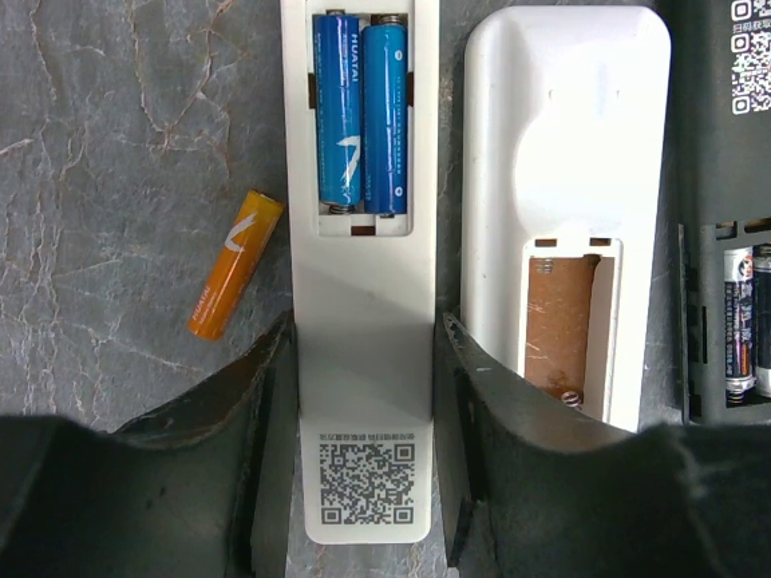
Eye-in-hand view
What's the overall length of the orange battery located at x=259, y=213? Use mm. 43 millimeters
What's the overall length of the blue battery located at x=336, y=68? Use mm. 45 millimeters
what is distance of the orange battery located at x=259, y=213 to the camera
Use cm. 13.6 centimeters
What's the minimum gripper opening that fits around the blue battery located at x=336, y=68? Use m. 0.010 meters
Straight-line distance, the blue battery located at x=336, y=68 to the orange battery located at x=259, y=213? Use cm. 4.2 centimeters
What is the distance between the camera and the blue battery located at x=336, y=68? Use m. 0.119 meters
